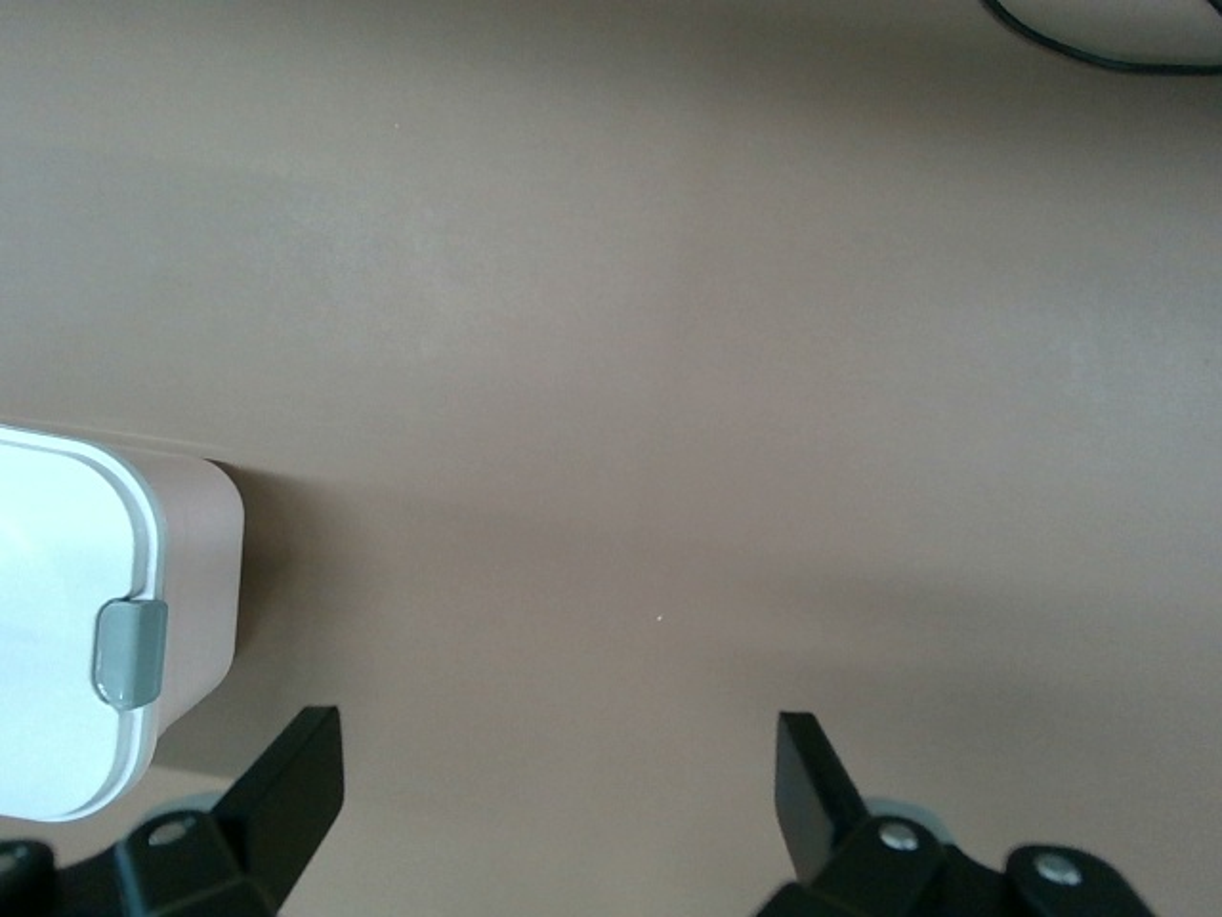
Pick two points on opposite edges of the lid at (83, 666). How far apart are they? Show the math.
True size ≈ 23.2 cm
Endpoints: (83, 444), (83, 814)
Size in pixels = 814 - 444 = 370 px
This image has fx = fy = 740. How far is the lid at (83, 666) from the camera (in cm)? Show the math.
Distance from the camera = focal length × true size / size in pixels = 740 × 23.2 / 370 = 46.4 cm
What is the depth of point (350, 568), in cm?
58.0
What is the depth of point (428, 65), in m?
0.538
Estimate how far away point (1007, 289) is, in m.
0.523
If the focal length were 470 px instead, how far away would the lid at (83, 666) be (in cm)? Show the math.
Distance from the camera = focal length × true size / size in pixels = 470 × 23.2 / 370 = 29.5 cm
